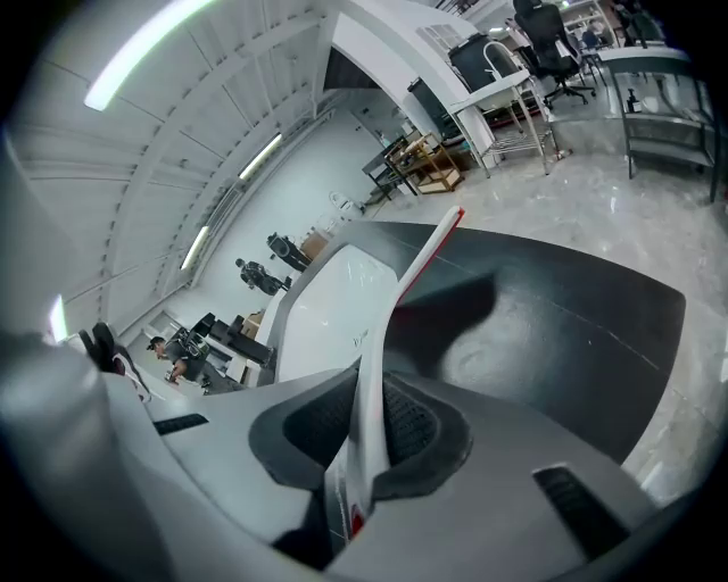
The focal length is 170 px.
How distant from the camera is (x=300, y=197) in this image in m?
4.053

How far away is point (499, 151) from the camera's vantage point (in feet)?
3.811

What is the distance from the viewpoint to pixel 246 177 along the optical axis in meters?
3.312

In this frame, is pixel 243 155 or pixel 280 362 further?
pixel 243 155

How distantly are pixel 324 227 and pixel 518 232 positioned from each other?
14.171 feet

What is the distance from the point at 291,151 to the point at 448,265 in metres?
5.202

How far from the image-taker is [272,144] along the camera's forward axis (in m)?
2.633

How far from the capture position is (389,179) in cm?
309.6

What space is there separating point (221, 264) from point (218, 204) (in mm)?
1806

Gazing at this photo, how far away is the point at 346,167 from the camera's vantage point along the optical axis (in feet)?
13.223

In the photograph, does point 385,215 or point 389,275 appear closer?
point 389,275

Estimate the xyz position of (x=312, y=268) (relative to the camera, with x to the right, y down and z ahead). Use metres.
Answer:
(-0.218, -0.071, 0.679)

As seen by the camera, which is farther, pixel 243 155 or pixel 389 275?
pixel 243 155

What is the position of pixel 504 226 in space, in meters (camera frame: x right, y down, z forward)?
(0.993, -0.428, 1.007)

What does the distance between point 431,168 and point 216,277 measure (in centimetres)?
582.4

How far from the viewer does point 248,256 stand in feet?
13.746

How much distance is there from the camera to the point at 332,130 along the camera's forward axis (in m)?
3.561
